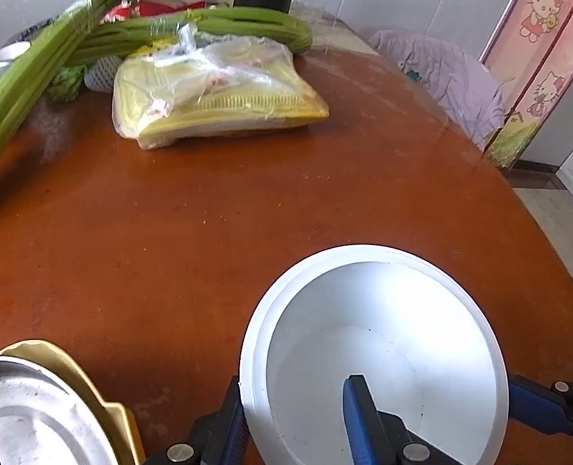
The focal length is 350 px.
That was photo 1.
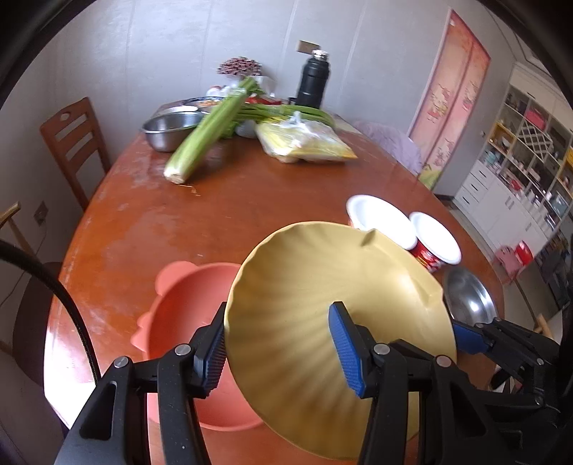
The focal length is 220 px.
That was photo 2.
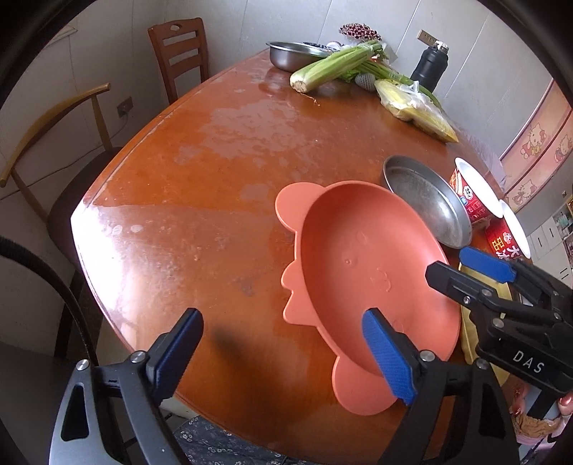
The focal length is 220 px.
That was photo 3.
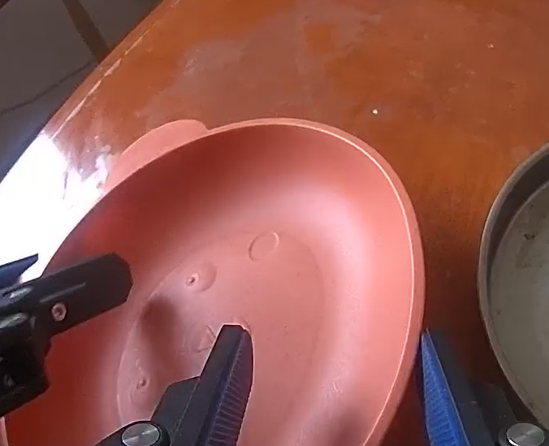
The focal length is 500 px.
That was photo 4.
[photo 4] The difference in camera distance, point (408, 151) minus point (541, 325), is 6.2 centimeters.
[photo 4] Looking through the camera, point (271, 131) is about 17.1 centimeters away.
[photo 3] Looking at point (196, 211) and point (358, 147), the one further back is point (358, 147).
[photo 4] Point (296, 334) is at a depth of 14.8 centimeters.
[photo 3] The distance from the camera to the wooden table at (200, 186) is 17.3 centimeters.
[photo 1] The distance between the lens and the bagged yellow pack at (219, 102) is 30.9 centimeters.
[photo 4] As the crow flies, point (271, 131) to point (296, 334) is 6.9 centimeters.
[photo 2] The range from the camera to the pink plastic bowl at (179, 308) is 19.0 centimeters.
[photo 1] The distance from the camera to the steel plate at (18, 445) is 11.7 centimeters.
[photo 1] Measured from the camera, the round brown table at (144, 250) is 24.4 centimeters away.
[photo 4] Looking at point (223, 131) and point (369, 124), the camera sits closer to point (223, 131).
